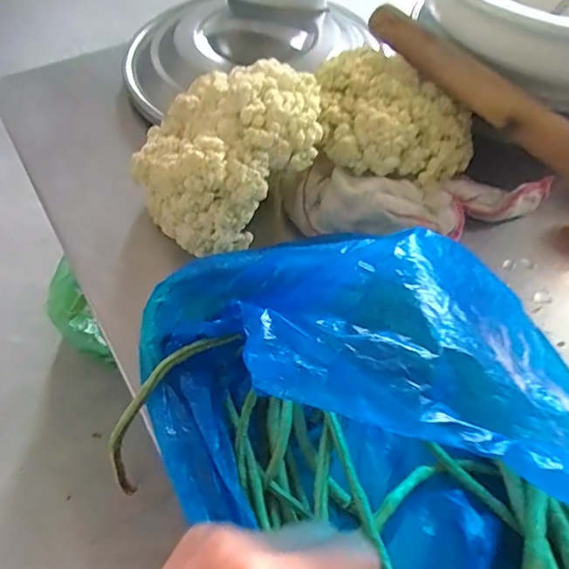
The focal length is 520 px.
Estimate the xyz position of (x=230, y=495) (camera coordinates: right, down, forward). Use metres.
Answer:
(-0.028, 0.110, 0.270)

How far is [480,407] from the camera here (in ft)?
0.676

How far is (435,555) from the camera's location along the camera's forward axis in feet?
0.832

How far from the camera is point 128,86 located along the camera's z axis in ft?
1.654

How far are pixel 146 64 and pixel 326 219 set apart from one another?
26.8 cm

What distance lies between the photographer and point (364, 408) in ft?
0.649

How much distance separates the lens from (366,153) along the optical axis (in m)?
0.378

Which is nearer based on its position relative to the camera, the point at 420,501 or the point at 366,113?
the point at 420,501

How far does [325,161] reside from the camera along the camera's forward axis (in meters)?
0.396

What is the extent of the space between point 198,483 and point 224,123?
0.230 meters

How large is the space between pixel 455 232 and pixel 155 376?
25.2 cm

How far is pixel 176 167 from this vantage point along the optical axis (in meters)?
0.358

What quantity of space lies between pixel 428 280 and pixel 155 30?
0.445m

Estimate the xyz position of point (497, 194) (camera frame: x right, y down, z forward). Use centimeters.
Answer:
(17.7, -7.5, 42.9)

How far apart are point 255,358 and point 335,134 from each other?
0.707 ft

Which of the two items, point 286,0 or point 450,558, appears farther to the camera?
point 286,0

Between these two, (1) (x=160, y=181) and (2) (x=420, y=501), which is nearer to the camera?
(2) (x=420, y=501)

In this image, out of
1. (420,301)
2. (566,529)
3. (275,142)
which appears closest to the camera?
(420,301)

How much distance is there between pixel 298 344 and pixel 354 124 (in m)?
0.218

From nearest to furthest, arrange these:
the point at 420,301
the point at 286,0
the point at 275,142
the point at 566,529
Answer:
the point at 420,301 → the point at 566,529 → the point at 275,142 → the point at 286,0

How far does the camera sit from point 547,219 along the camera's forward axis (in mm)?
425

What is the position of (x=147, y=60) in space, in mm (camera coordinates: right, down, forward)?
(-135, -222, 513)

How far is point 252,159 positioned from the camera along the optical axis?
348mm
